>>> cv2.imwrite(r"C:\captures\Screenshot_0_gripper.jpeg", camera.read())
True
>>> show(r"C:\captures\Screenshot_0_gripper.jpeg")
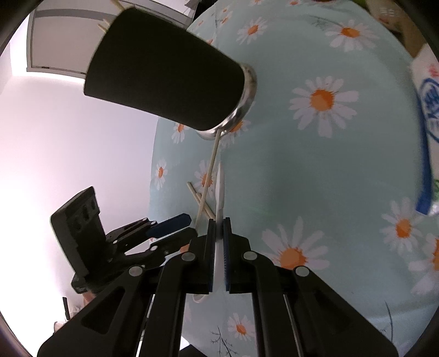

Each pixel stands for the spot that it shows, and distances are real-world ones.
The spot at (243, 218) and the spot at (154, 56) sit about 6.0 inches from each other.
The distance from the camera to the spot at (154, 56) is 3.7 inches.
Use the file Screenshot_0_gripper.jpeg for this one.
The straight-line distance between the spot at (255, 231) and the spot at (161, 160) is 9.3 inches.
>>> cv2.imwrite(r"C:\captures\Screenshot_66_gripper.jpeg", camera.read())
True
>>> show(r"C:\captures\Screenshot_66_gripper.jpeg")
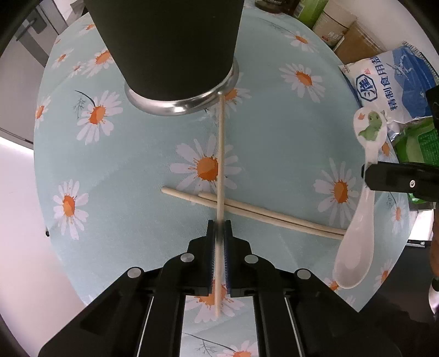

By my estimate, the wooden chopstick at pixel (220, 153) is 5.3 inches from the camera.
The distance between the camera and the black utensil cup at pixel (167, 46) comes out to 2.8 inches.
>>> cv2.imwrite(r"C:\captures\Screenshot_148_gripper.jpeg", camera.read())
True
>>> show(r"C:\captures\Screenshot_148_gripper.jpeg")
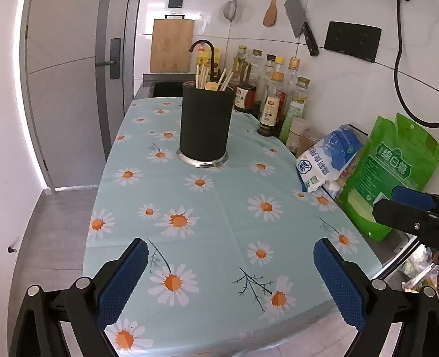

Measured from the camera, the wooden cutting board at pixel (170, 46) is 42.1 inches away.
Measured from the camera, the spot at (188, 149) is 17.1 inches away.
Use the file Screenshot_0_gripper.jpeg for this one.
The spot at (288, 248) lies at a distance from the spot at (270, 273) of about 2.1 inches.
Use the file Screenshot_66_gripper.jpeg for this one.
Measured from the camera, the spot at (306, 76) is 6.0 inches away.
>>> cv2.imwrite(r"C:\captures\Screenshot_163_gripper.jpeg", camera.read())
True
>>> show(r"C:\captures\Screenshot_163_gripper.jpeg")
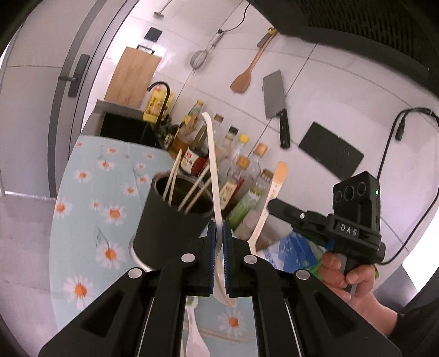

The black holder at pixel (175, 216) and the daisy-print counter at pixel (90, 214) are 9.2 inches apart.
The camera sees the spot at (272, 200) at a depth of 7.3 inches.
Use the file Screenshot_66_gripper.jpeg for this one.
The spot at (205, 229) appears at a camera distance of 5.0 inches.
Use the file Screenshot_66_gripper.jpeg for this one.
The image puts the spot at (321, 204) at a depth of 5.4 inches.
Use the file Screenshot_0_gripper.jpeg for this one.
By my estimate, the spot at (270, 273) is 2.6 inches from the camera.
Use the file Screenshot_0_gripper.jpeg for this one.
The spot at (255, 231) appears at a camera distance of 5.3 inches.
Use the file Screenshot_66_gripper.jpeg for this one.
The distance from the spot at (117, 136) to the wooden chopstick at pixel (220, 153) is 3.9 inches.
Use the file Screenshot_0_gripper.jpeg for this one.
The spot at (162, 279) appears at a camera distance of 2.4 inches.
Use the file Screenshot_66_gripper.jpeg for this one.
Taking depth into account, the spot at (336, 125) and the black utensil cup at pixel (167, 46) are 7.0 inches apart.
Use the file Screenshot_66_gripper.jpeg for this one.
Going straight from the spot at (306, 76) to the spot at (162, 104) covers 6.5 inches.
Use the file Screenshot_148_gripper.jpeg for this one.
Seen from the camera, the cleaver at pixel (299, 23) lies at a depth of 18.9 inches.
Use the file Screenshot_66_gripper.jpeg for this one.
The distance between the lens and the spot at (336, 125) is 5.8 inches.
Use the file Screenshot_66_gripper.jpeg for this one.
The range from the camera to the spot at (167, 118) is 5.3 inches.
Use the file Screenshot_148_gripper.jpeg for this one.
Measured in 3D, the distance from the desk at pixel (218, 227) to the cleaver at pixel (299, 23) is 25.3 inches.
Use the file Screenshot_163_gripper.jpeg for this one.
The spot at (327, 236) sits 6.1 inches from the camera.
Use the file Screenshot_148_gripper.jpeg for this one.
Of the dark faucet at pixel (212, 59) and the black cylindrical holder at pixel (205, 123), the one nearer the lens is the black cylindrical holder.
